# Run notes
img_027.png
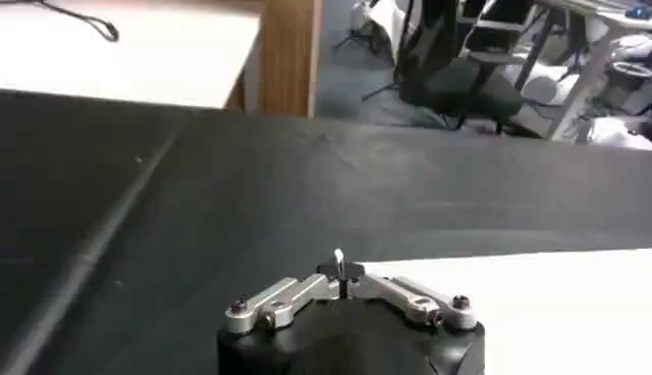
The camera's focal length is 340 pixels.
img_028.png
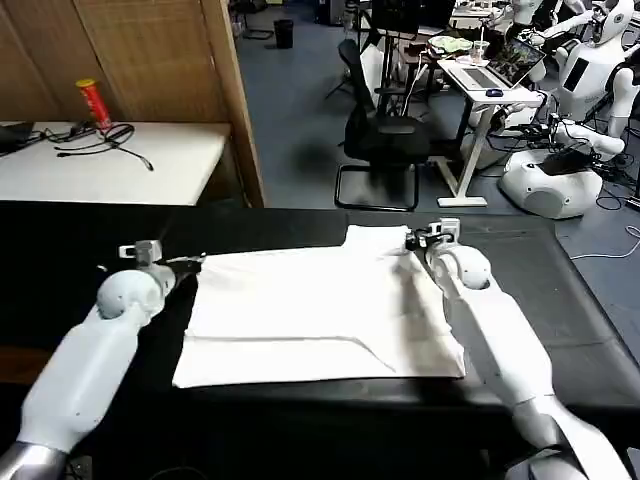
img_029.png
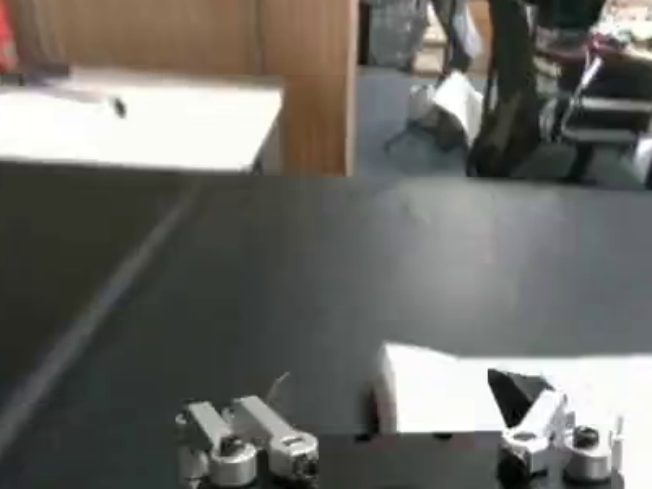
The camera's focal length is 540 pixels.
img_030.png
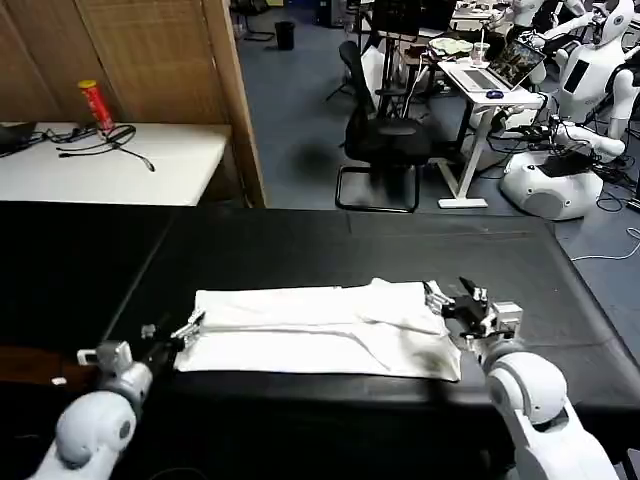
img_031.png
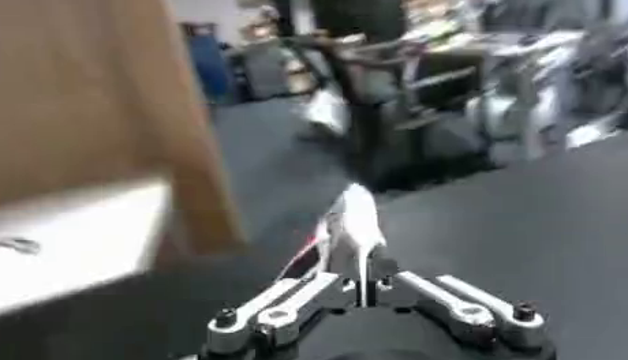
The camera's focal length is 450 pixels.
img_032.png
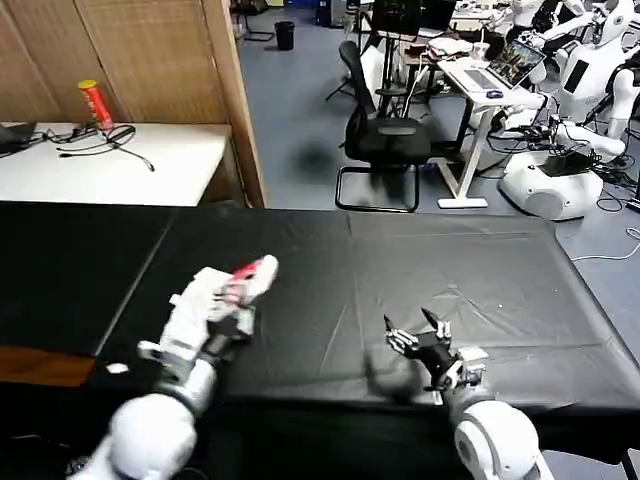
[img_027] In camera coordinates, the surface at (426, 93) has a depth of 148 centimeters.
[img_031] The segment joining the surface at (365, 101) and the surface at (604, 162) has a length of 120 centimeters.
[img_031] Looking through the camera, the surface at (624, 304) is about 39 centimeters away.
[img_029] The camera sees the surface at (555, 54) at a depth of 224 centimeters.
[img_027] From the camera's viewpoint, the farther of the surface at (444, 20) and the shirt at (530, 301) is the surface at (444, 20).
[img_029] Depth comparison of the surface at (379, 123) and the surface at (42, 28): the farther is the surface at (379, 123).
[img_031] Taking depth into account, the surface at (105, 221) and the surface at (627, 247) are 91 centimeters apart.
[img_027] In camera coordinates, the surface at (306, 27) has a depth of 82 centimeters.
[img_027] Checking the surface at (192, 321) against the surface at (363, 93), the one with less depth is the surface at (192, 321).
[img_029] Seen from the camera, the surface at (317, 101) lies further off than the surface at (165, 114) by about 23 centimeters.
